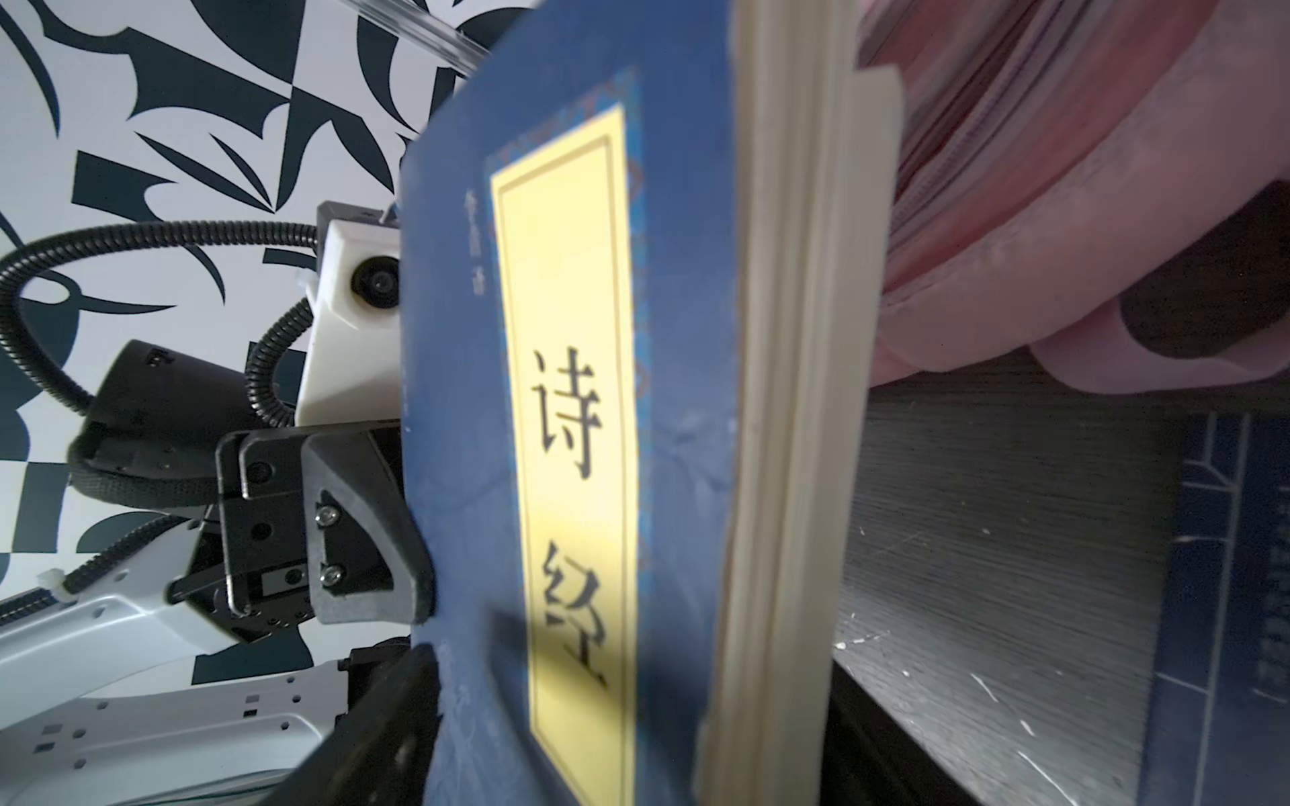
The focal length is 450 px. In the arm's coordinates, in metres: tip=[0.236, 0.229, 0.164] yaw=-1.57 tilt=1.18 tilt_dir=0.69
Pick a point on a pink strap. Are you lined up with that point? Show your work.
Pink strap: at (1095, 356)
Spot straight below the gripper: (942, 618)
Error right in the picture ≈ 0.063 m
Error up in the picture ≈ 0.075 m
Picture right, in the arm's axes = (cos(yaw), sin(yaw)) = (cos(-1.57), sin(-1.57)) = (0.001, -1.000)
Picture up, in the arm's axes = (-sin(yaw), cos(yaw)) = (1.000, 0.001)
Move = error right * picture right + error up * picture up = 0.063 * (0.001, -1.000) + 0.075 * (1.000, 0.001) = (0.075, -0.063) m
Target = tip + move = (0.236, 0.229) + (0.075, -0.063) = (0.311, 0.166) m
Distance to move = sqrt(0.075^2 + (-0.063)^2) = 0.098 m
Lined up (within 0.02 m)? 0.098 >= 0.02, so no
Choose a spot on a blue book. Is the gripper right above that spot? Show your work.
Blue book: at (642, 273)
Spot straight below the gripper: (942, 618)
Error right in the picture ≈ 0.055 m, after correcting for the viewing angle (in raw pixels, the point is left of the landing spot)
Error up in the picture ≈ 0.047 m
Picture right, in the arm's axes = (cos(yaw), sin(yaw)) = (cos(-1.57), sin(-1.57)) = (0.001, -1.000)
Picture up, in the arm's axes = (-sin(yaw), cos(yaw)) = (1.000, 0.001)
Move = error right * picture right + error up * picture up = 0.055 * (0.001, -1.000) + 0.047 * (1.000, 0.001) = (0.047, -0.055) m
Target = tip + move = (0.236, 0.229) + (0.047, -0.055) = (0.283, 0.174) m
Distance to move = sqrt(0.047^2 + (-0.055)^2) = 0.072 m
Lined up (within 0.02 m)? 0.072 >= 0.02, so no
